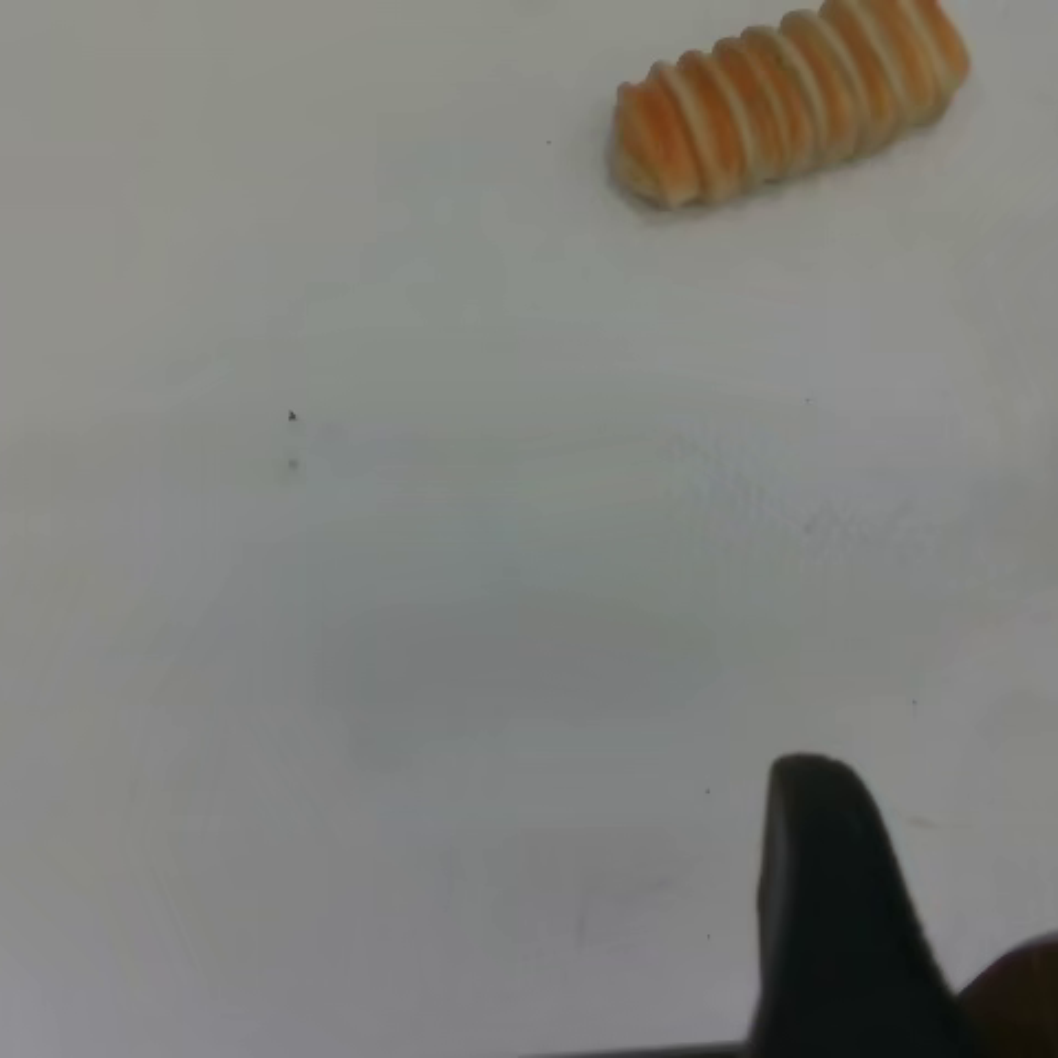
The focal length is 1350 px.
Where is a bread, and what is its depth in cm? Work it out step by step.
Location: (799, 98)
Opposite edges: (613, 155), (960, 40)
Span in the image = sqrt((960 - 613)^2 + (155 - 40)^2) = 366 px
Real span: about 14.4 cm
Depth = focal length * real span / span in the image = 1350 * 14.4 / 366 = 53.1 cm
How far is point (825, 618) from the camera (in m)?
0.461
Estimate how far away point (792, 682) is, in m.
0.451
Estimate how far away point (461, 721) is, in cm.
44.8
